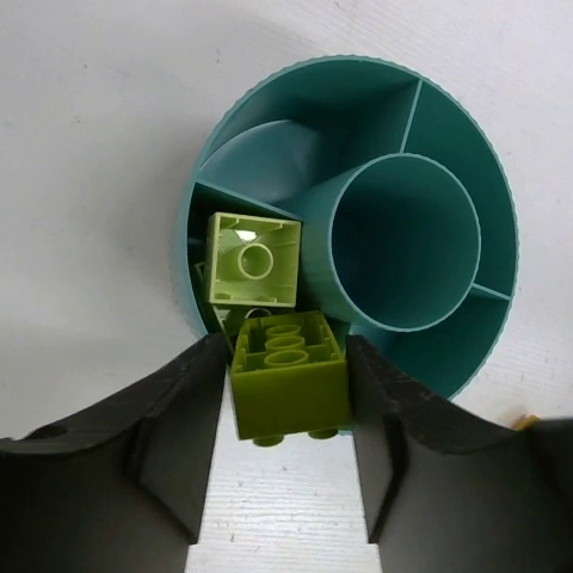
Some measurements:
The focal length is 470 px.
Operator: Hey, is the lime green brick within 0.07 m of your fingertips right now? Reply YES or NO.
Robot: YES
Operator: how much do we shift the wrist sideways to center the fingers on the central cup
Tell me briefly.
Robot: 0.053 m to the right, more or less.
